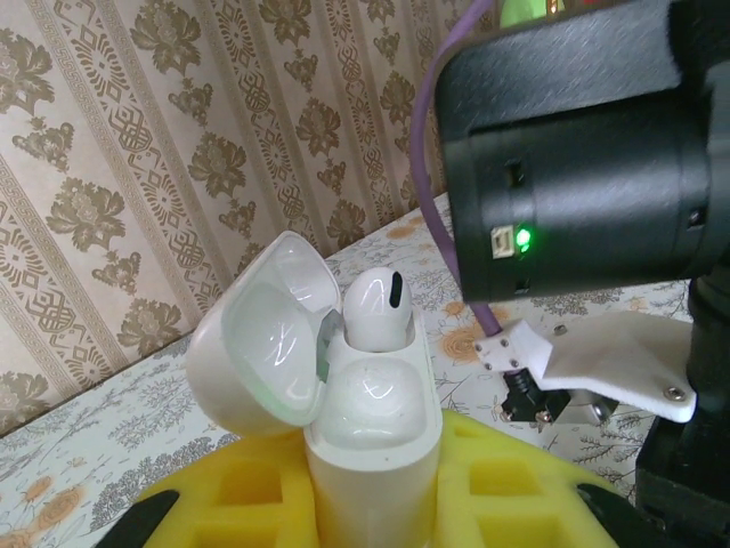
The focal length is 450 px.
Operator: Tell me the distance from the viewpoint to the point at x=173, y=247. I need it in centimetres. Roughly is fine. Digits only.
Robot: 49
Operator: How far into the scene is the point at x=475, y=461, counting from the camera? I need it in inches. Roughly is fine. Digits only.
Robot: 3
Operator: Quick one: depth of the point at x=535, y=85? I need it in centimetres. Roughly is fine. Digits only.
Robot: 9
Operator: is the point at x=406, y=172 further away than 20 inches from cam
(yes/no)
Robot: yes
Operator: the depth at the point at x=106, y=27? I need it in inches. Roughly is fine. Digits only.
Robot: 16
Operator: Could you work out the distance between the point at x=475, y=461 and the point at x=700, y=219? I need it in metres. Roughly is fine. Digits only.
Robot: 0.07
